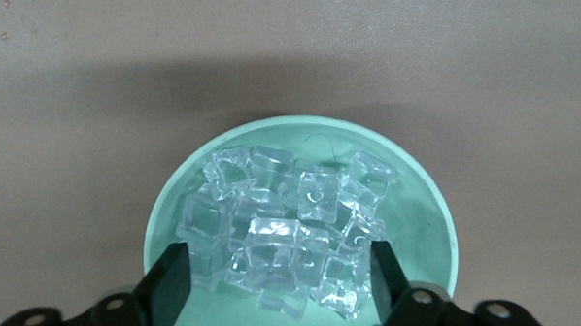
Along the direction of approach, how far does the green bowl at (222,319) lie ahead of the tips? Answer in m. 0.02 metres
Teleop check — nudging the hand 0.01 metres forward, would it still be short of the ice cube at (203,223)? Answer yes or no. yes
In tool terms, how much left/right and up/down until the tool tip points at the green bowl at (222,319)? Answer in m. left: 0.03 metres and down: 0.05 metres
Say the move that gets the fingers lined up with the ice cube at (203,223). Answer in m. left: 0.04 metres and up: 0.00 metres
